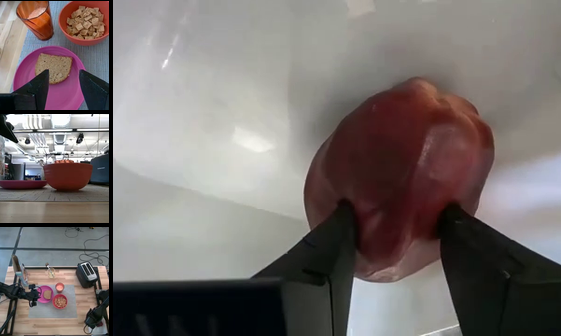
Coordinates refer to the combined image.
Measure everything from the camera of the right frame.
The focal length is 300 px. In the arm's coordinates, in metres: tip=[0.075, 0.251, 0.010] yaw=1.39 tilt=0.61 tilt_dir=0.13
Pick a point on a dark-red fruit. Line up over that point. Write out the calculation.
Dark-red fruit: at (401, 159)
Where the gripper would land: (403, 220)
Error right in the image ≈ -0.001 m
Error up in the image ≈ 0.027 m
Image right, in the arm's axes = (cos(yaw), sin(yaw)) = (cos(1.39), sin(1.39)) = (0.180, 0.984)
Image up, in the arm's axes = (-sin(yaw), cos(yaw)) = (-0.984, 0.180)
Move = error right × image right + error up × image up = -0.001 × (0.180, 0.984) + 0.027 × (-0.984, 0.180) = (-0.027, 0.004) m
Goal = tip + move = (0.075, 0.251) + (-0.027, 0.004) = (0.048, 0.255) m
Length of the move = √((-0.027)² + 0.004²) = 0.027 m
Lined up before the move (within 0.02 m)? 0.027 ≥ 0.02, so no
